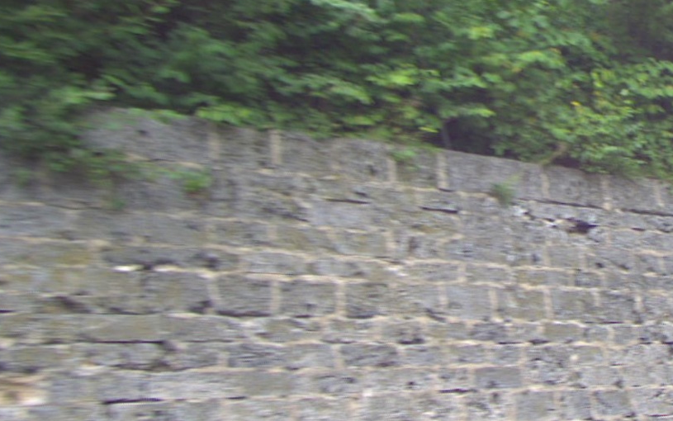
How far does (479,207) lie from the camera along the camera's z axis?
6.91 metres

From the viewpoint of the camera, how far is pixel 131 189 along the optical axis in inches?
235

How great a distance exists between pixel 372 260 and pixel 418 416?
1.20 m

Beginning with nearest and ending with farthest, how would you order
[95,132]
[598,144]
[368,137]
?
[95,132], [368,137], [598,144]

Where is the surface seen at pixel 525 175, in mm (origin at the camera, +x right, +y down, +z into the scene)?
(1674, -323, 7198)

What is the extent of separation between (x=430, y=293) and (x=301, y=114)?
1.75 metres

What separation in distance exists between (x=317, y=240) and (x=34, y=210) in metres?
1.83

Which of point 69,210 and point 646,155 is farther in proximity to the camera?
point 646,155

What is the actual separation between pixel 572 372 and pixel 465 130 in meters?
2.62

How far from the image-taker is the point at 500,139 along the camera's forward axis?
750 centimetres

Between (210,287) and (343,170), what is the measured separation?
137cm

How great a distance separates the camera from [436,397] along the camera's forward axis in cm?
616

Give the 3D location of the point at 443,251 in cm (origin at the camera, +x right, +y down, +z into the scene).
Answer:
(86, 31, 661)

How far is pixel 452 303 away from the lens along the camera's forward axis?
6515mm

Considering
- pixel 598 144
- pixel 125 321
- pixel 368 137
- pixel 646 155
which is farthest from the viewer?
pixel 646 155

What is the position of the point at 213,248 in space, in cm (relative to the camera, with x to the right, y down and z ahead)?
(-83, 26, 601)

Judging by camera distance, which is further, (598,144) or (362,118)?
(598,144)

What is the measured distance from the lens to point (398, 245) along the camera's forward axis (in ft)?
21.3

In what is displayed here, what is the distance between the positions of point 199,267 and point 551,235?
3043 millimetres

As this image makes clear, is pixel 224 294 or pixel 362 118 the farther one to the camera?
pixel 362 118

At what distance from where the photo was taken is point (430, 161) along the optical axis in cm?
689

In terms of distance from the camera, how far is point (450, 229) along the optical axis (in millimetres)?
6711

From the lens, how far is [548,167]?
7.28 m
